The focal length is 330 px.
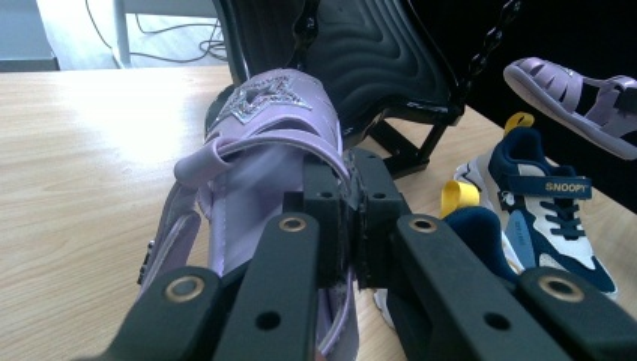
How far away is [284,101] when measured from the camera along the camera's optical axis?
13.9 centimetres

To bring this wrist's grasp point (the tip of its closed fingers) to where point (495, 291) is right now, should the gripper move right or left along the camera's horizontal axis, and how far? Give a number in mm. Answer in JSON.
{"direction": "right", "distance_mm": 26}

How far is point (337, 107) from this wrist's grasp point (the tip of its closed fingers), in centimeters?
18.5

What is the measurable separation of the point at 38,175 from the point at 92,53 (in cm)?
169.1

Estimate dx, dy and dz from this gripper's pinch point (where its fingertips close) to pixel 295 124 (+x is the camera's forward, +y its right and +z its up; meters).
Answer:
(0.020, -0.014, 0.017)

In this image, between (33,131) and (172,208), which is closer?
(172,208)

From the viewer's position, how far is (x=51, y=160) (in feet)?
0.963

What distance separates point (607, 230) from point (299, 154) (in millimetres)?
537

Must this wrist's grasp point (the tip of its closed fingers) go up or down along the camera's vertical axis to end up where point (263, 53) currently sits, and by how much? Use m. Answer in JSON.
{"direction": "up", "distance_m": 0.100}

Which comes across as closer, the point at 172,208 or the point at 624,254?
the point at 172,208

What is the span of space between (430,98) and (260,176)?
0.292 m

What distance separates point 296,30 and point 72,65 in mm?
1740

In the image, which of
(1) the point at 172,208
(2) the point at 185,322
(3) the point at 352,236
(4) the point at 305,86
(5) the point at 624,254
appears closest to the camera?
(2) the point at 185,322

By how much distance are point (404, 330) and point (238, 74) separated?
22.2cm

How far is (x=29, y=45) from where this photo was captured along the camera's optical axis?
1.266 m

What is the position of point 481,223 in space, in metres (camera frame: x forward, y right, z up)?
(0.230, 0.116, -0.030)

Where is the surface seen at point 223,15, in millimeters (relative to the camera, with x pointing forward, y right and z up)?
(263, -77, 133)

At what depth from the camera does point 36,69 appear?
4.362ft

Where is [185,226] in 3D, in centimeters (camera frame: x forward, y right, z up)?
(11.3, -4.6, -1.6)

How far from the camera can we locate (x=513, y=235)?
33.6 centimetres

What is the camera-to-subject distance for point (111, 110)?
366 millimetres

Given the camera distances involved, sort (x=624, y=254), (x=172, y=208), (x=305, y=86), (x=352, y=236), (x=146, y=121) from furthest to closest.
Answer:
(x=624, y=254) → (x=146, y=121) → (x=305, y=86) → (x=172, y=208) → (x=352, y=236)

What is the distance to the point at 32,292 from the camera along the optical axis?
212mm

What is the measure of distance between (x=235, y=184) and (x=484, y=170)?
36.2 centimetres

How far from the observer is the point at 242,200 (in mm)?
111

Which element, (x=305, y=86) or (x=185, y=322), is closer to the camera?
(x=185, y=322)

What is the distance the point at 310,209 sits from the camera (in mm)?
84
